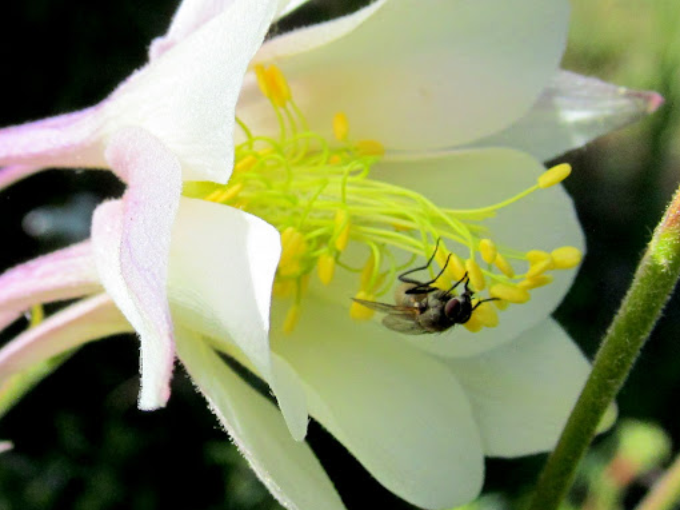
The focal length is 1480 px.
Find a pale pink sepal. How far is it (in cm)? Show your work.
Position in the image: (142, 251)
Edges: (134, 128), (150, 409)
Apparent span = √((150 − 134)² + (409 − 128)²) = 281 px
Actual span ≈ 1.4 cm
Distance from the camera = focal length × actual span ÷ apparent span = 1480 × 1.4 ÷ 281 = 7.4 cm
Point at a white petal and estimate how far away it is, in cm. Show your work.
Position in the image: (430, 55)
Edges: (240, 111), (566, 12)
Apparent span = √((566 − 240)² + (111 − 12)²) = 341 px
Actual span ≈ 2.1 cm
Distance from the camera = focal length × actual span ÷ apparent span = 1480 × 2.1 ÷ 341 = 9.1 cm
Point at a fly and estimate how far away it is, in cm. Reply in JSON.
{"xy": [426, 303], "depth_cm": 8.7}
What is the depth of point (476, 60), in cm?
9.2
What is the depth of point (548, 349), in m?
0.092
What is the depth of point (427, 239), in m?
0.091
